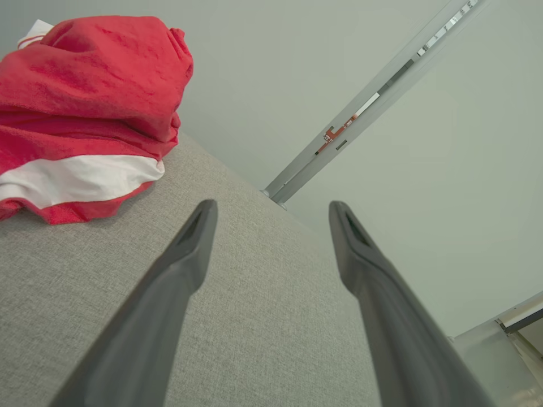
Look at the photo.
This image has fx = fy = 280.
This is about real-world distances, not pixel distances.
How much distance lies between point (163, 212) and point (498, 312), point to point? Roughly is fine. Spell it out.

One hundred twenty-seven centimetres

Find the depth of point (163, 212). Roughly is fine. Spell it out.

Twenty-eight centimetres

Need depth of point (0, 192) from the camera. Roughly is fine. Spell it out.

Sixteen centimetres

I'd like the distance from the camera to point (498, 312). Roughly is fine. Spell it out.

One hundred three centimetres

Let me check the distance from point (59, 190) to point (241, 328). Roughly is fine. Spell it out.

Nineteen centimetres

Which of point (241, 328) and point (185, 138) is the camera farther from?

Point (185, 138)

